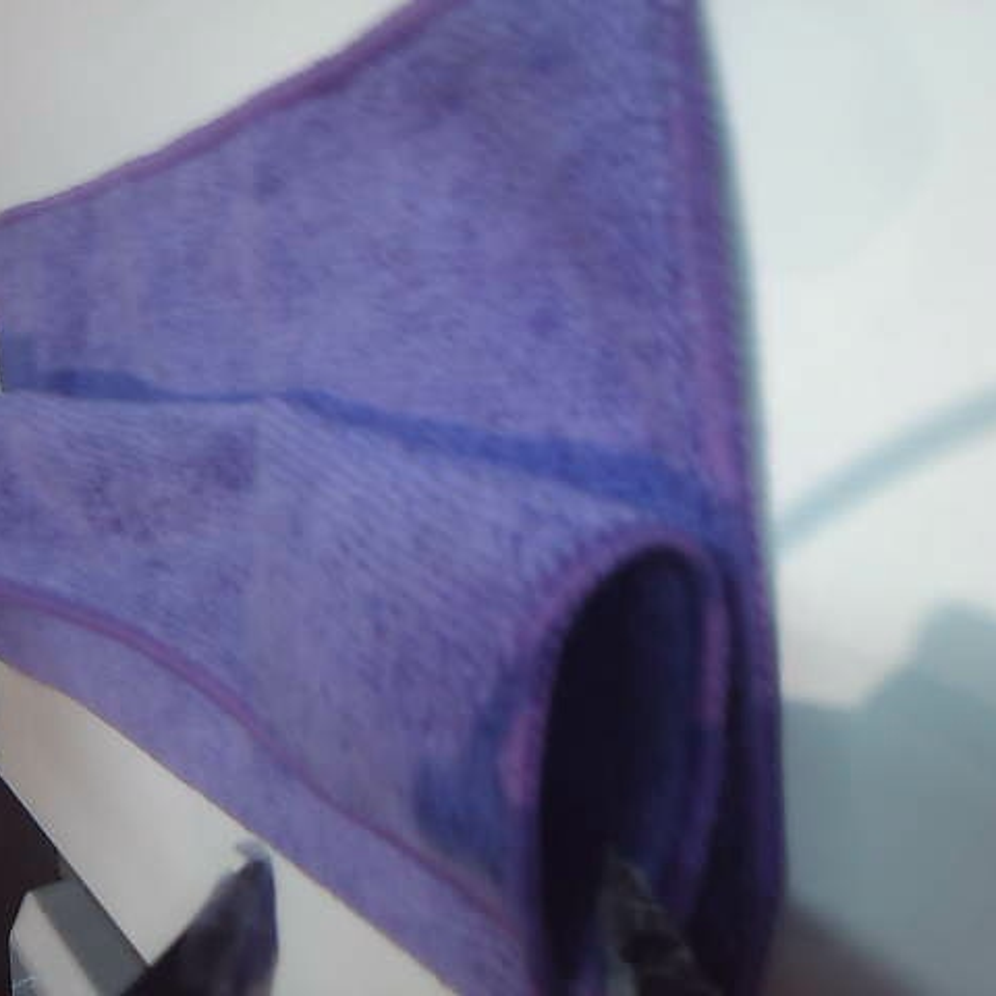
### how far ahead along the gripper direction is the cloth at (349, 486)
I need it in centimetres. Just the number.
6.6

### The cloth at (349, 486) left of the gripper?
yes

